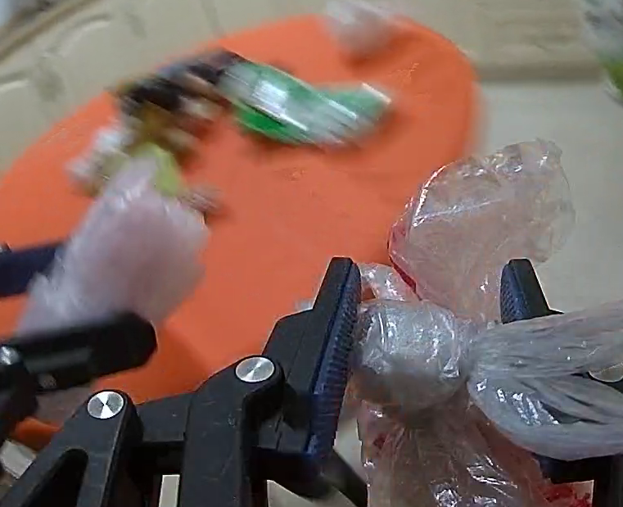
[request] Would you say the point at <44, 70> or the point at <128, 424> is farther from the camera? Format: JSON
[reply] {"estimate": "point at <44, 70>"}
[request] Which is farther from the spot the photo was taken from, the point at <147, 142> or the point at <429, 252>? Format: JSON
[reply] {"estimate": "point at <147, 142>"}
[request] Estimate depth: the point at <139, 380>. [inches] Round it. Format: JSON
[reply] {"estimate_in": 9}
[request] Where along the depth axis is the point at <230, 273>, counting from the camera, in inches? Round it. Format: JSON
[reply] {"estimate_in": 11}
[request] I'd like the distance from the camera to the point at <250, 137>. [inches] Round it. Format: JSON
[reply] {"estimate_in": 15}
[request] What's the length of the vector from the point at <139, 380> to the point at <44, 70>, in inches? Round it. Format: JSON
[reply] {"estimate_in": 64}
